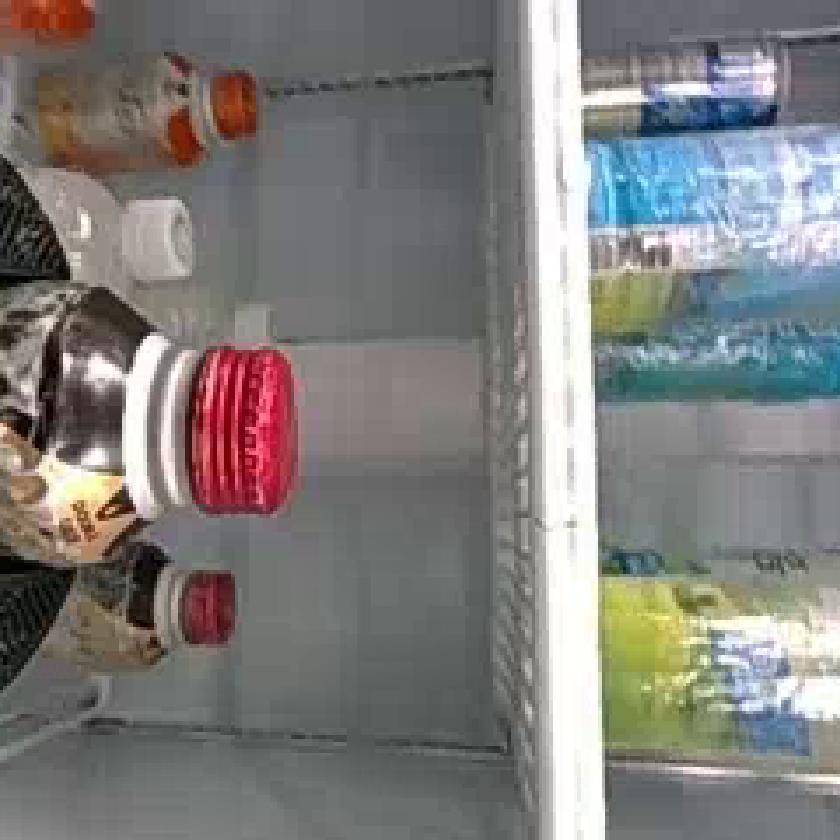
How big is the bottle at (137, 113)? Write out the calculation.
Physical size ≈ 12.7 cm
Endpoints: (39, 121), (255, 104)
Apparent size = √((255 − 39)² + (121 − 104)²) = 217 px
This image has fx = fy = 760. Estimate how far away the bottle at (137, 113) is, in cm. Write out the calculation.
Depth = focal length × physical size / apparent size = 760 × 12.7 / 217 = 44.5 cm
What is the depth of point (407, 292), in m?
0.553
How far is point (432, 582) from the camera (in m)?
0.522
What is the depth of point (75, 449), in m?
0.158
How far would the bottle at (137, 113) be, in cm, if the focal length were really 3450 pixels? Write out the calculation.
Depth = focal length × physical size / apparent size = 3450 × 12.7 / 217 = 201.9 cm
